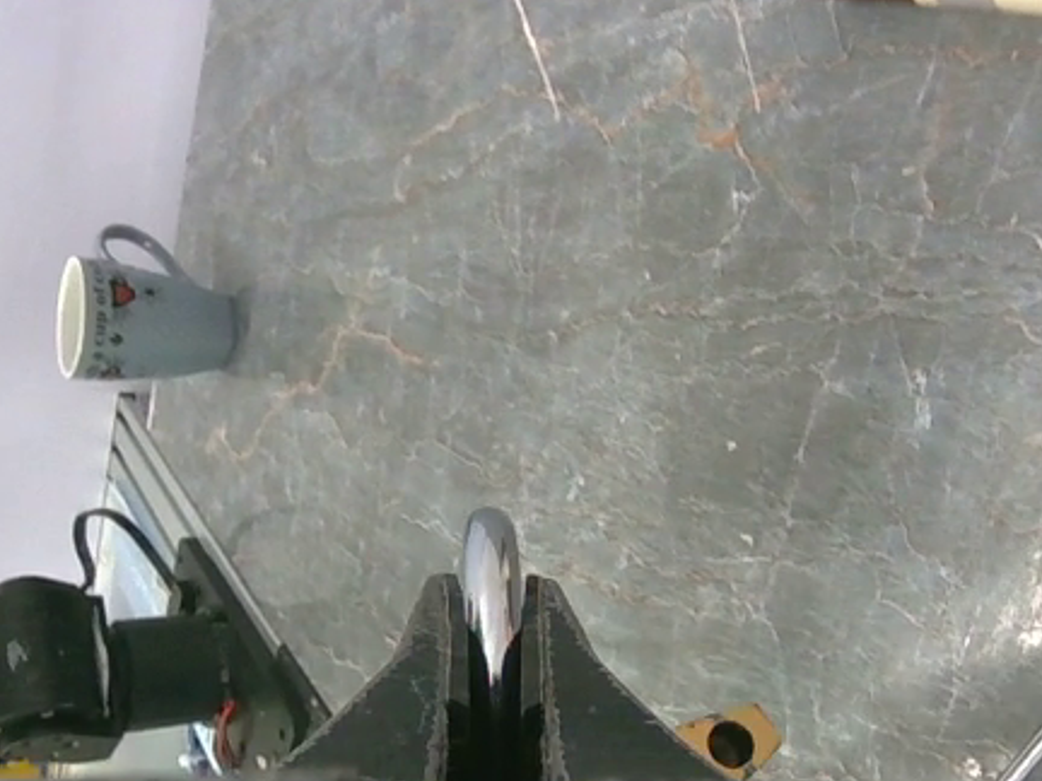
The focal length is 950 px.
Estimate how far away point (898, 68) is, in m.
0.22
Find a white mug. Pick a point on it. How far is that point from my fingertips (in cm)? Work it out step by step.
Where the fingertips would meet: at (504, 604), depth ≈ 14.9 cm
White mug: at (136, 321), depth ≈ 52.1 cm
Ahead = object depth − fingertip depth = 52.1 − 14.9 = 37.2 cm
Right of the fingertips ≈ -20.9 cm
Down from the fingertips ≈ -10.4 cm
Total distance = √(ahead² + right² + down²) = √(37.2² + (-20.9)² + (-10.4)²) = 43.9 cm
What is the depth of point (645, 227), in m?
0.29
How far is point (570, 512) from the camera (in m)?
0.32
